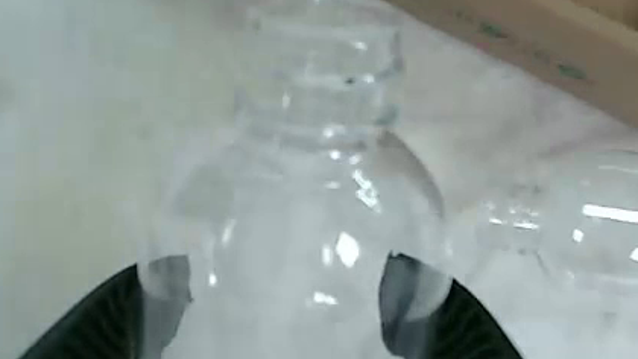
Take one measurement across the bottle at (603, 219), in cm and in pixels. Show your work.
True span ≈ 4.0 cm
Opposite edges: (600, 288), (606, 152)
Span in pixels = √((606 - 600)² + (288 - 152)²) = 136 px
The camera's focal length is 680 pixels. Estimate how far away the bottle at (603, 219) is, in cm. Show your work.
Depth = focal length · true span / span in pixels = 680 · 4.0 / 136 = 20.0 cm
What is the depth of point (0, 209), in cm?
22.1
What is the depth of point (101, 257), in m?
0.22
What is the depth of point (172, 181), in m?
0.21
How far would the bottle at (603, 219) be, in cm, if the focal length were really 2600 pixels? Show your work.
Depth = focal length · true span / span in pixels = 2600 · 4.0 / 136 = 76.5 cm
